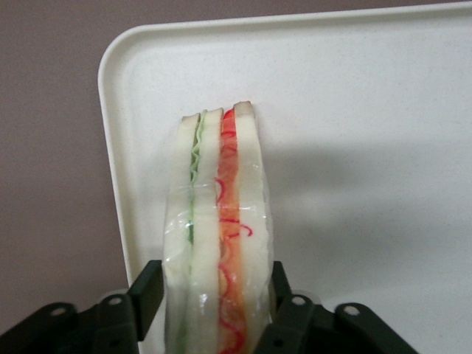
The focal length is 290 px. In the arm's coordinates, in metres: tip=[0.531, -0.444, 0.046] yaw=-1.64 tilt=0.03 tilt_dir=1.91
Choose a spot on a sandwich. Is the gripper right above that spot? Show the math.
Sandwich: pixel (217, 235)
Going straight down, the gripper lands at: (216, 272)
Gap right in the image: about 0.004 m
Gap up in the image: about 0.034 m
Image right, in the arm's axes = (cos(yaw), sin(yaw)) = (cos(-1.64), sin(-1.64)) = (-0.069, -0.998)
Image up, in the arm's axes = (-sin(yaw), cos(yaw)) = (0.998, -0.069)
Move = gap right * image right + gap up * image up = 0.004 * (-0.069, -0.998) + 0.034 * (0.998, -0.069) = (0.034, -0.006) m
New position = tip + move = (0.531, -0.444) + (0.034, -0.006) = (0.565, -0.450) m
Distance to move = sqrt(0.034^2 + (-0.006)^2) = 0.035 m
Lined up (within 0.02 m)? 0.035 >= 0.02, so no
